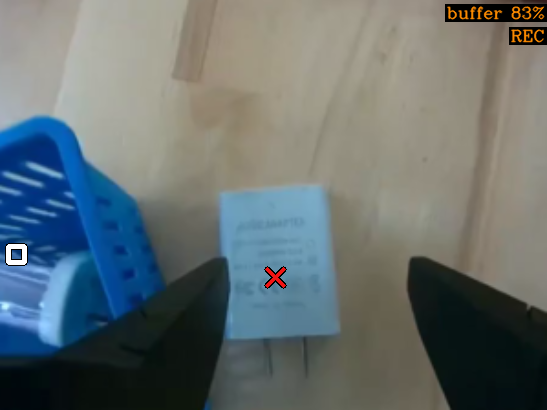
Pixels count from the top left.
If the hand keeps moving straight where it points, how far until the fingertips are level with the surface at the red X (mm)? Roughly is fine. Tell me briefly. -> 16 millimeters ahead.
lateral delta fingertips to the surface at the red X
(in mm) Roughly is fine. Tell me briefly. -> Just about 13 millimeters left.
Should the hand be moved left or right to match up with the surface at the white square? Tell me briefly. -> Left, I think.
